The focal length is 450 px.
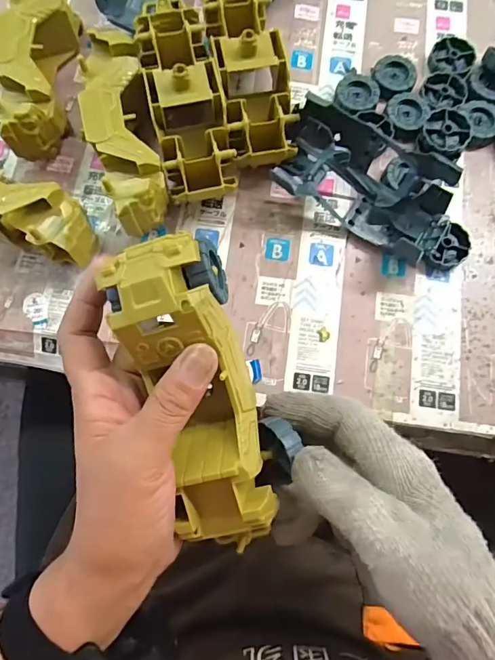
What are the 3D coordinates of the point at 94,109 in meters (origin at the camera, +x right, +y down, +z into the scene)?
(-0.115, -0.166, 0.334)

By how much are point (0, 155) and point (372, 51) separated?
13.93 inches

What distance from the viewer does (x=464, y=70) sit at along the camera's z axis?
39.8 cm

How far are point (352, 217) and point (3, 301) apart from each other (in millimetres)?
293

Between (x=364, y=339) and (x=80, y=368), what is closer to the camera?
(x=80, y=368)

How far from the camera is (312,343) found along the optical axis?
1.142ft

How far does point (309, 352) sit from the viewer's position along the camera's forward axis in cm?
34.6

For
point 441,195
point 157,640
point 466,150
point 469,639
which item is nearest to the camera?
point 469,639

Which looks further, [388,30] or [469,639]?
[388,30]

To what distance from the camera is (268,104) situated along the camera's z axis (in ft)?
1.197

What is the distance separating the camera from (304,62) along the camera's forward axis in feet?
1.354

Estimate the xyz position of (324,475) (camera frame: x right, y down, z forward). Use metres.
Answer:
(0.040, 0.076, 0.234)

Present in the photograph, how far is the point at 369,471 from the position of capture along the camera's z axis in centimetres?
24.8

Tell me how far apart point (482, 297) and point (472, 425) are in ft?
0.337

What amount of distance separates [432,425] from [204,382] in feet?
0.655

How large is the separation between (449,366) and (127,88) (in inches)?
13.12

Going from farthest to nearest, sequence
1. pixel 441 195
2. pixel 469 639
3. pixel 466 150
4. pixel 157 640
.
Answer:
pixel 466 150
pixel 441 195
pixel 157 640
pixel 469 639

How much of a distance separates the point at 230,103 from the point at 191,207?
8.7 centimetres

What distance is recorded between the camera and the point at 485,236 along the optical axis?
370 millimetres

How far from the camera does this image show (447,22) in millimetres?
422

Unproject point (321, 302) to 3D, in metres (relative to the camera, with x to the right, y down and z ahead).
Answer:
(0.059, -0.022, 0.356)

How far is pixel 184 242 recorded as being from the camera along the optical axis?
8.80 inches

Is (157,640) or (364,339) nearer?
(157,640)
